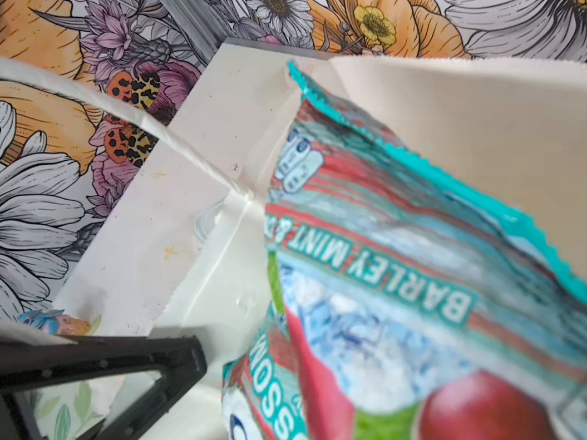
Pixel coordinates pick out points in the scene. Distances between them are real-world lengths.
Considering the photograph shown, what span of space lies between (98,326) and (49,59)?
34.9 centimetres

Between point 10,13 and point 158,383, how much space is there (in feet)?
1.91

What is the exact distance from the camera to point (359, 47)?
1.822ft

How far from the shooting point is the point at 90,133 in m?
0.67

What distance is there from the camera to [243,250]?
0.16 meters

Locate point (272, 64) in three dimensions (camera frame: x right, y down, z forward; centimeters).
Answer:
(-2.8, -23.4, 62.6)

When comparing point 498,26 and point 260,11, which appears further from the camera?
point 260,11

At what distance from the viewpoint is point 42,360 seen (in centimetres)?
13.9

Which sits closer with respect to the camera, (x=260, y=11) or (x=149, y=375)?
(x=149, y=375)

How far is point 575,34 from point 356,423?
0.45 metres

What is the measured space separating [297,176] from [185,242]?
48.6 centimetres

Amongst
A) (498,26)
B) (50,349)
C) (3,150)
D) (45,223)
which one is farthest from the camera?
(45,223)

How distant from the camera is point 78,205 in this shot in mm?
682

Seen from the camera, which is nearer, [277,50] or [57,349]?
[57,349]

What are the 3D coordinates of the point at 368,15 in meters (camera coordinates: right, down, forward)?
(0.102, -0.255, 0.491)

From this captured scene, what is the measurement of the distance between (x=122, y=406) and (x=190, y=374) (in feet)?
0.09

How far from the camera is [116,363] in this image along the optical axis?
0.15m

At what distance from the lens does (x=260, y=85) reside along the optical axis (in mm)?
616

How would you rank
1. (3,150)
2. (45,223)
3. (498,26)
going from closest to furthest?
(498,26) < (3,150) < (45,223)

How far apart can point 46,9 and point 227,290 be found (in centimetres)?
58.3

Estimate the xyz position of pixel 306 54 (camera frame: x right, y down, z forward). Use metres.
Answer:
(0.026, -0.247, 0.611)

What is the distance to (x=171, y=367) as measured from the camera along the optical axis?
158 mm

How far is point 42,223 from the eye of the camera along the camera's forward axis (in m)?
0.65
